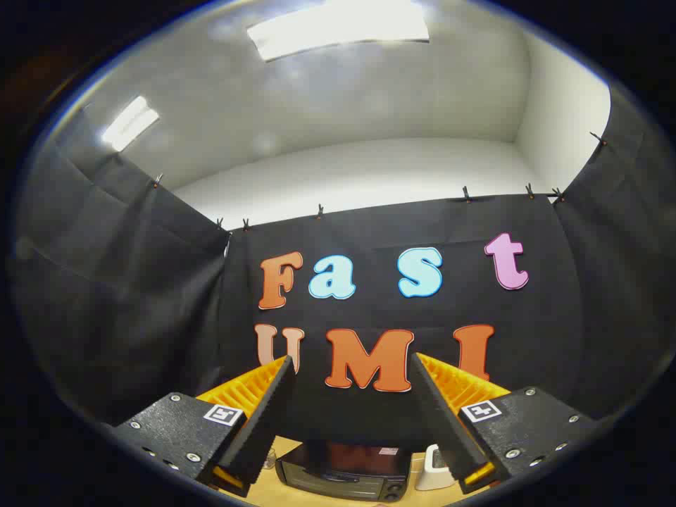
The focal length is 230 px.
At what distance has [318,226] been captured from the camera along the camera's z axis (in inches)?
44.89

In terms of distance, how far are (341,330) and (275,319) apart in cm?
31.9

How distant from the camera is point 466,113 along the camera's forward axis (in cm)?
170.2

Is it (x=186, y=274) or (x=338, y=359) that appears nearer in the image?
(x=338, y=359)

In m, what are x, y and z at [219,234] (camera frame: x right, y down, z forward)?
(-0.731, -0.143, 1.287)

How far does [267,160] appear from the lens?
2580 mm

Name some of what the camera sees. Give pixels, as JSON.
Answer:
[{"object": "toaster oven", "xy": [343, 470]}, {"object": "wooden table", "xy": [261, 489]}]

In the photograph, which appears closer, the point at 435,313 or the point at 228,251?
the point at 435,313

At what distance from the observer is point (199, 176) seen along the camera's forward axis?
8.430ft

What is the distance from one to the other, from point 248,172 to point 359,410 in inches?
114.11

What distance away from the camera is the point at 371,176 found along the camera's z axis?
2.049m

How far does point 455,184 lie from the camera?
1.802 m

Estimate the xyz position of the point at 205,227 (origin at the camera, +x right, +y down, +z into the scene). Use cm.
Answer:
(-77.0, -17.7, 117.5)

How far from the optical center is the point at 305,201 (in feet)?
6.879

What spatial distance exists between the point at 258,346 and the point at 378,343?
1.800ft

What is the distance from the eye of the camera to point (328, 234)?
3.591ft

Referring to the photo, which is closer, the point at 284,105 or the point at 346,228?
the point at 346,228

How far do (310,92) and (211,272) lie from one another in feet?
6.343
